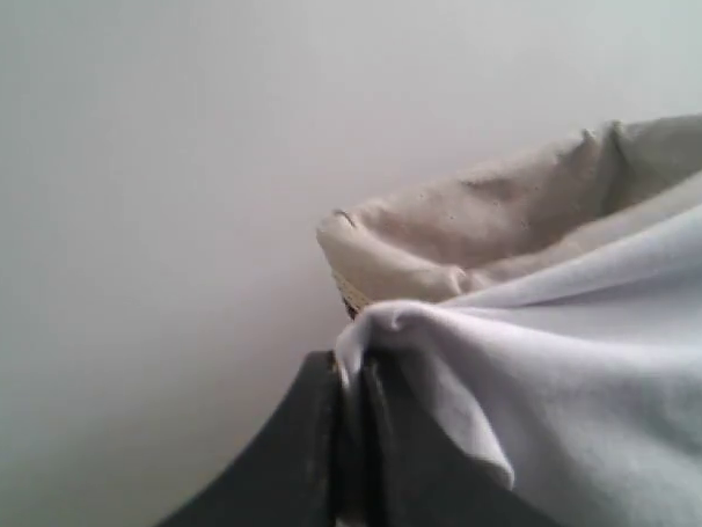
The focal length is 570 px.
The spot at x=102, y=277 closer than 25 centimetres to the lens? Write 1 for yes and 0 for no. 0
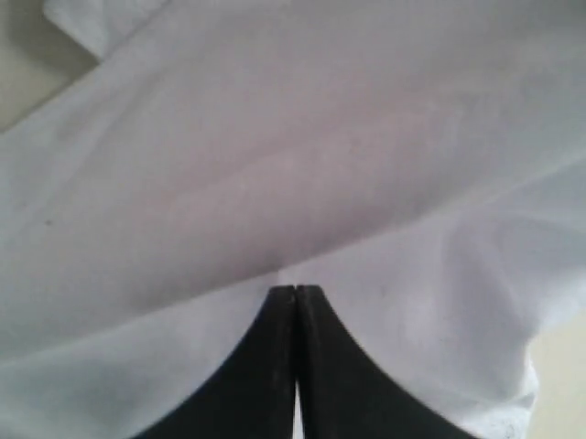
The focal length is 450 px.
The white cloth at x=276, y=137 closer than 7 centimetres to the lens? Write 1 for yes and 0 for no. 0
